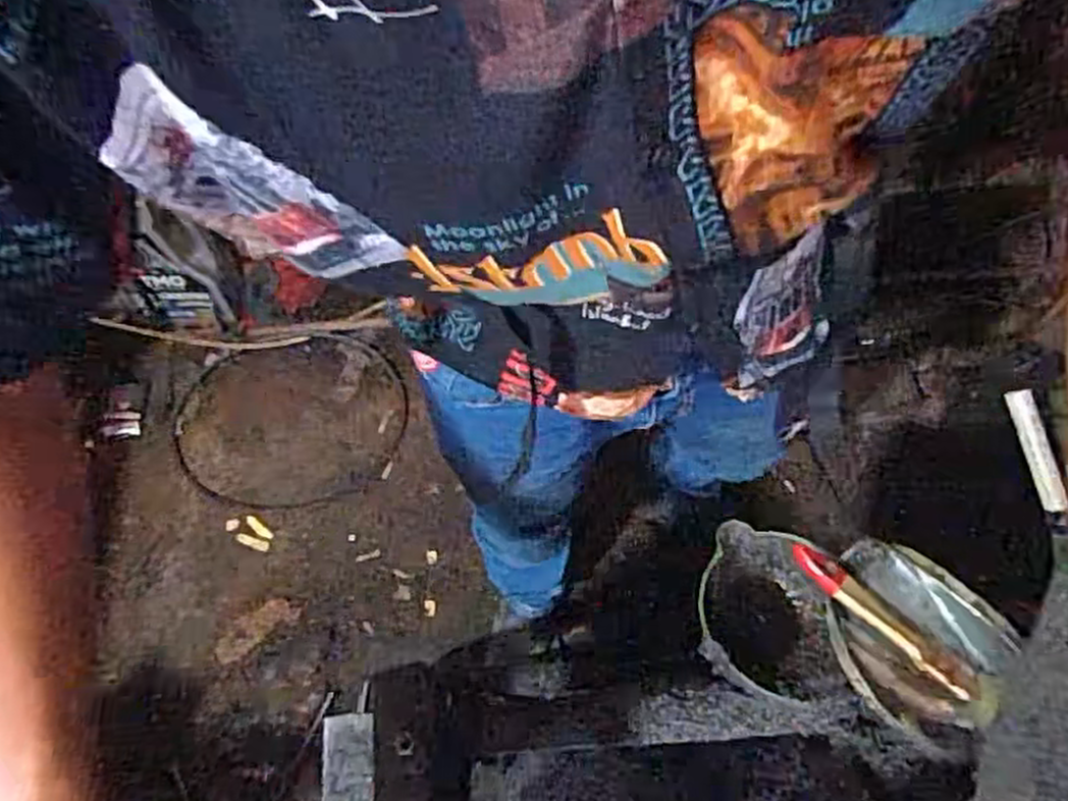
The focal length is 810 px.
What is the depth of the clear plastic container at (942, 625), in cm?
55.3
